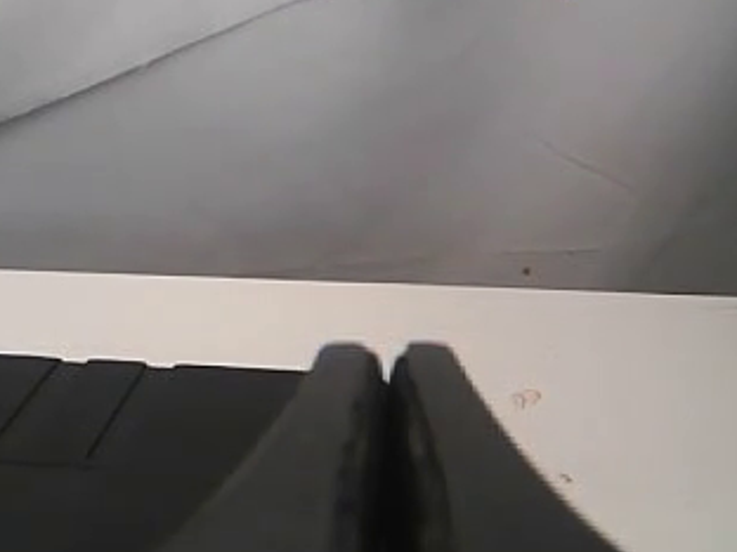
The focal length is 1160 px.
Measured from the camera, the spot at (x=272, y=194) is 99.3 cm away.
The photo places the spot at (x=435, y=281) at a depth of 102.5 cm.
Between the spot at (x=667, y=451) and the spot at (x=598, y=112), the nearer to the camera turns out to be the spot at (x=667, y=451).
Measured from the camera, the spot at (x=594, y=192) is 98.8 cm away.
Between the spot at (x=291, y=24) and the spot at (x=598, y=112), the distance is 26.4 cm.
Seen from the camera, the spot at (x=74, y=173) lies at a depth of 98.7 cm.
